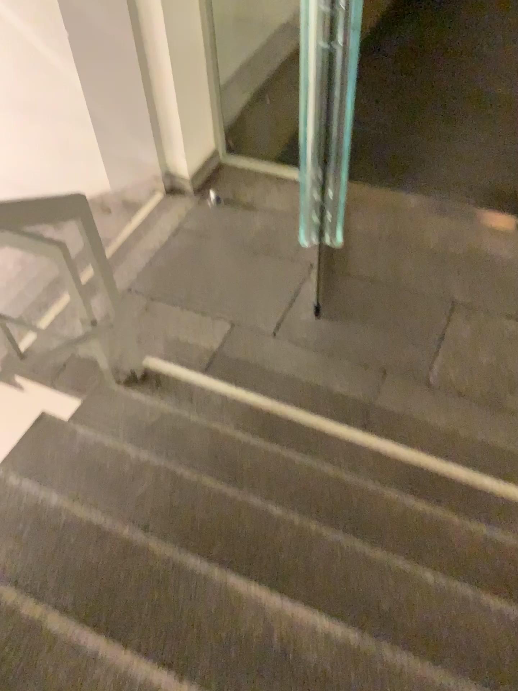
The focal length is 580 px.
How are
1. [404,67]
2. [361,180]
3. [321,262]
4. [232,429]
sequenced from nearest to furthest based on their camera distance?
[232,429], [321,262], [361,180], [404,67]

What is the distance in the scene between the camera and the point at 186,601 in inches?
58.2

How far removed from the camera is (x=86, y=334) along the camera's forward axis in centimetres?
237

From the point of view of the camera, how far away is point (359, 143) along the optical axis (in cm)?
403

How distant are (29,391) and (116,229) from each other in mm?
1112

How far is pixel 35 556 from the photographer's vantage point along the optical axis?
5.14 feet

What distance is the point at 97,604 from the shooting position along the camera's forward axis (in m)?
1.48

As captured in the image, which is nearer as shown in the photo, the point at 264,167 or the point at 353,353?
the point at 353,353

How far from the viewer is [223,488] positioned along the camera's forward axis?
1867 mm

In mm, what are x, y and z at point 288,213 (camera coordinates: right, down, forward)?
(189, -765, 3529)

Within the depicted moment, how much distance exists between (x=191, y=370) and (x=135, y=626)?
1402 mm

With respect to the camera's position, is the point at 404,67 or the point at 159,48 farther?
the point at 404,67

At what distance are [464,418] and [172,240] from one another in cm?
192

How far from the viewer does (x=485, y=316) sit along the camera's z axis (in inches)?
115

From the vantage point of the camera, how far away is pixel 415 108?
4.31m

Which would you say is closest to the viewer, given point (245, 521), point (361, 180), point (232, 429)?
point (245, 521)

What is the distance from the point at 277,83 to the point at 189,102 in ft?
5.07

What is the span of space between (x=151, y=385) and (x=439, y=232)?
1915 millimetres

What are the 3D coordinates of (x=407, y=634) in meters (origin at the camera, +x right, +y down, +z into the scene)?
(0.40, 0.79, 1.54)

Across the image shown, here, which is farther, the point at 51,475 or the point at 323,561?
the point at 51,475

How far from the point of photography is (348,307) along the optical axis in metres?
2.99

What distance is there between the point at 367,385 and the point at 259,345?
566 mm

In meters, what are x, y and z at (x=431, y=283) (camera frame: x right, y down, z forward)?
(0.93, -0.29, 3.09)
